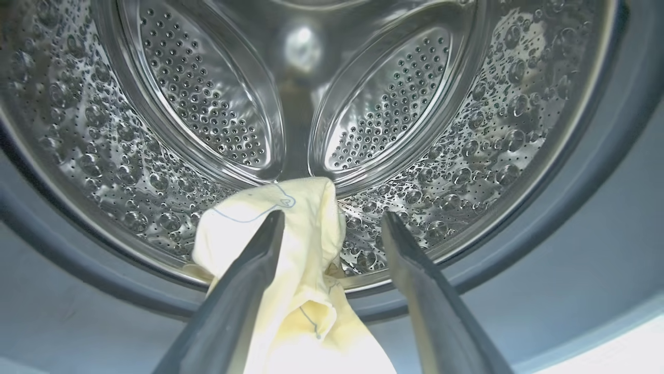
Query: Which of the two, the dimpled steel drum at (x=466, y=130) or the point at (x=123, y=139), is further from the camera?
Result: The dimpled steel drum at (x=466, y=130).
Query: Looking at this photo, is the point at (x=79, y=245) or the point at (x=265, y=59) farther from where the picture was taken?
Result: The point at (x=265, y=59).
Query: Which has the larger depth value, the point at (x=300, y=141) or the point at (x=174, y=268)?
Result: The point at (x=300, y=141).
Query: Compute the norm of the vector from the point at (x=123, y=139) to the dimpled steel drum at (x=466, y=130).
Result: Approximately 47.5 cm.
